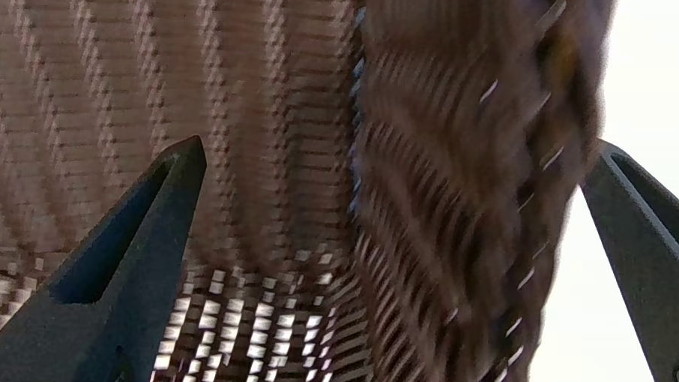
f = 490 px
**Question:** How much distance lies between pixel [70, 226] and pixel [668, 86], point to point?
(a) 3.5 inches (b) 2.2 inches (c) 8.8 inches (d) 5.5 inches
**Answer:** c

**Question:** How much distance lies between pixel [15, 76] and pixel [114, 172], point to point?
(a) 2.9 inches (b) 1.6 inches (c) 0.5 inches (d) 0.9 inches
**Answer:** b

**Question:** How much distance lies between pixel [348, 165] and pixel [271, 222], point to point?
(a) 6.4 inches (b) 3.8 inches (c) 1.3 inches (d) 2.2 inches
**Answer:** c

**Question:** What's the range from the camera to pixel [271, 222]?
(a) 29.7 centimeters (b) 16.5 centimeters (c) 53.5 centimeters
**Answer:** b

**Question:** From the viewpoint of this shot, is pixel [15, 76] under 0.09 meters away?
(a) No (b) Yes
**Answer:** a

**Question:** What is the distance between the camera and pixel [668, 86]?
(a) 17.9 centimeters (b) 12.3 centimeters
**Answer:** a

